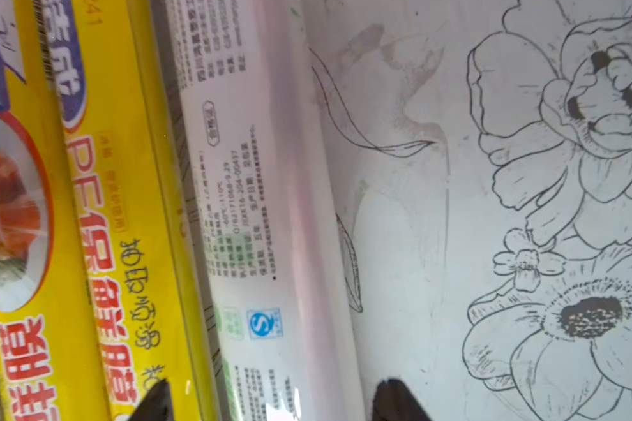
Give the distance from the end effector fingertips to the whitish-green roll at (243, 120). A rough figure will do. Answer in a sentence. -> Distance from the claw tips to the whitish-green roll at (243, 120) is estimated at 0.08 metres.
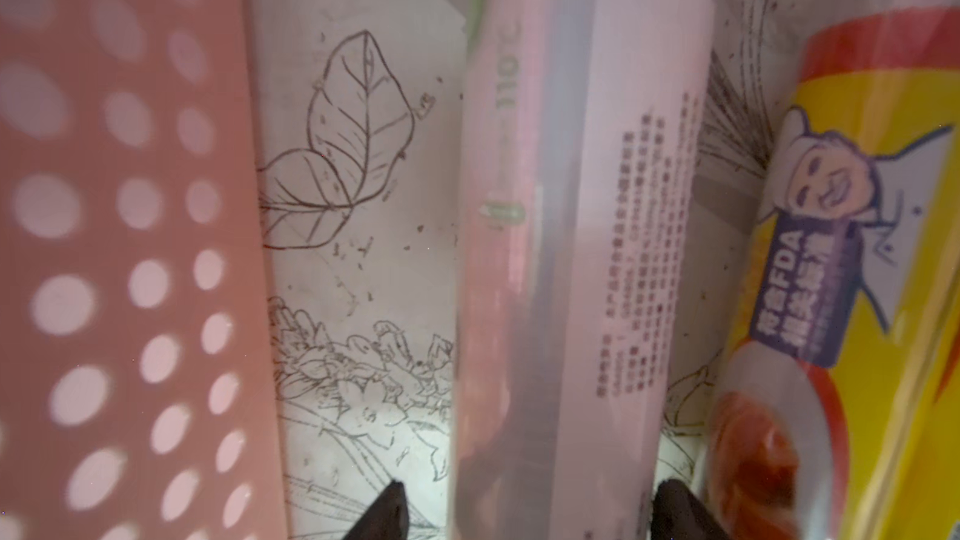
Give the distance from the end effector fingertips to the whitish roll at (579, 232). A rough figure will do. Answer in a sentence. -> Distance from the claw tips to the whitish roll at (579, 232) is estimated at 0.06 metres.
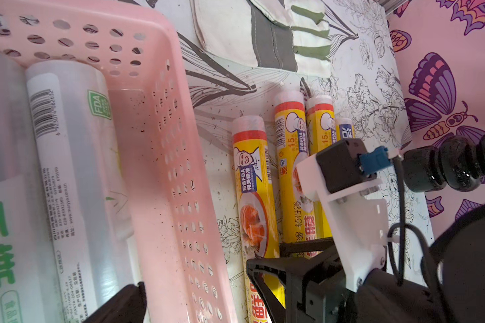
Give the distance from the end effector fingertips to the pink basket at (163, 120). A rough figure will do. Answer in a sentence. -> Distance from the claw tips to the pink basket at (163, 120) is estimated at 0.16 metres.
